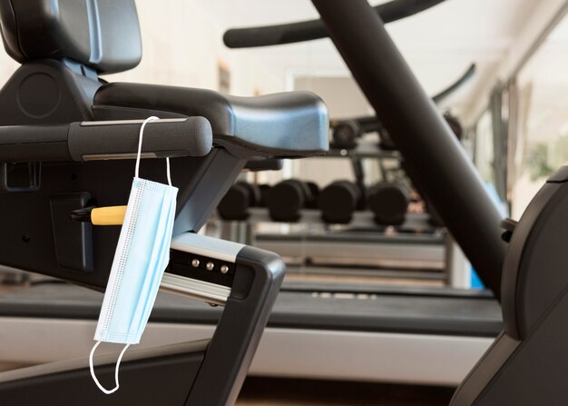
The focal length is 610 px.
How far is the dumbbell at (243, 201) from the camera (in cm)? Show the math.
Edges: (217, 206), (262, 206)
True span ≈ 23.3 cm
Span in pixels = 262 − 217 = 45 px
Depth = focal length × true span ÷ span in pixels = 610 × 23.3 ÷ 45 = 315.8 cm
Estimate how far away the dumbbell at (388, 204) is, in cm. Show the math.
Edges: (387, 182), (387, 226)
True span ≈ 21.1 cm
Span in pixels = 226 − 182 = 44 px
Depth = focal length × true span ÷ span in pixels = 610 × 21.1 ÷ 44 = 292.5 cm
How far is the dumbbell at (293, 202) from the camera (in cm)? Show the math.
Edges: (265, 200), (316, 200)
True span ≈ 25.9 cm
Span in pixels = 316 − 265 = 51 px
Depth = focal length × true span ÷ span in pixels = 610 × 25.9 ÷ 51 = 309.8 cm
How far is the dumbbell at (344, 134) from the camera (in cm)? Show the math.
Edges: (332, 134), (361, 134)
True span ≈ 15.7 cm
Span in pixels = 361 − 332 = 29 px
Depth = focal length × true span ÷ span in pixels = 610 × 15.7 ÷ 29 = 330.2 cm
